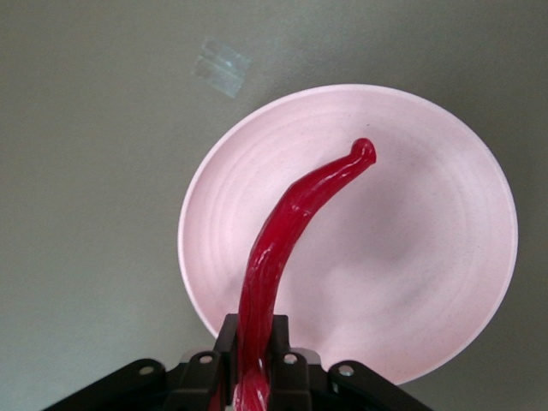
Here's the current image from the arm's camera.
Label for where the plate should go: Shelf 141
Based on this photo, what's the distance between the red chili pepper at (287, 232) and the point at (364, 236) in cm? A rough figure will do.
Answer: 8 centimeters
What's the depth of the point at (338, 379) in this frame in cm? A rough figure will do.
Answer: 11 centimeters
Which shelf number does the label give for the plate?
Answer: Shelf 141
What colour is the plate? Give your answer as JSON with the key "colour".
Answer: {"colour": "pink"}
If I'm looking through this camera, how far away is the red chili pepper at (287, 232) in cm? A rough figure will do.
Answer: 15 centimeters
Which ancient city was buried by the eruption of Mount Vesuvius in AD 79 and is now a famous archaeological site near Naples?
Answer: The city of Pompeii was buried by the eruption of Mount Vesuvius in AD 79.
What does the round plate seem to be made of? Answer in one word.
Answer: Plastic
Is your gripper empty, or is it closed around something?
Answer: Closed around something
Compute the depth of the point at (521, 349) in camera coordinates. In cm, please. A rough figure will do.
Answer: 23 centimeters
